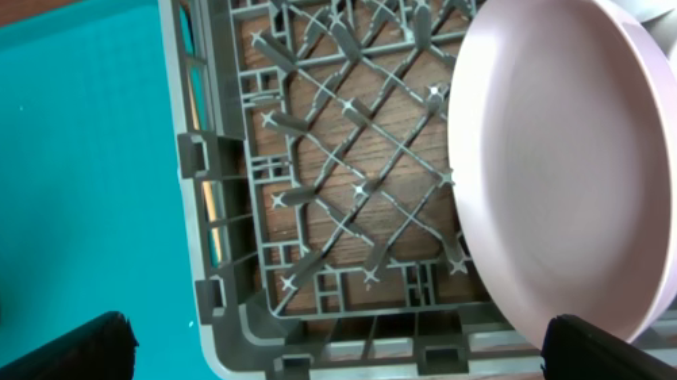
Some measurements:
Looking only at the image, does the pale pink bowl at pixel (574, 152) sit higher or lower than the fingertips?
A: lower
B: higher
B
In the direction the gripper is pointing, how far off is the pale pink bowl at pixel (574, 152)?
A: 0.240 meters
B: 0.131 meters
B
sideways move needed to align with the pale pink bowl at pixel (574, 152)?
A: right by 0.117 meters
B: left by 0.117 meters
A
